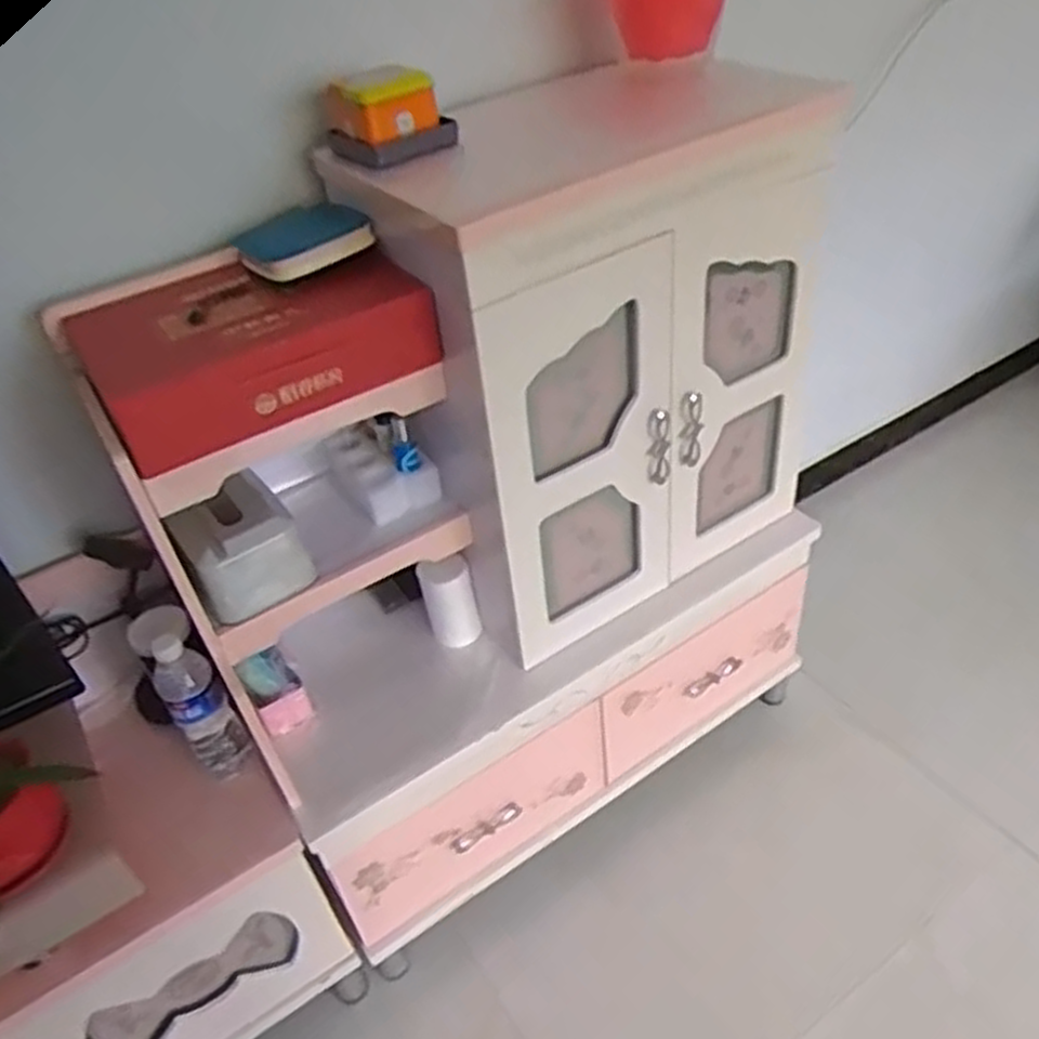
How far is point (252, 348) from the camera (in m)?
0.78
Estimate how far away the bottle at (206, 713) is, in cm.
99.1
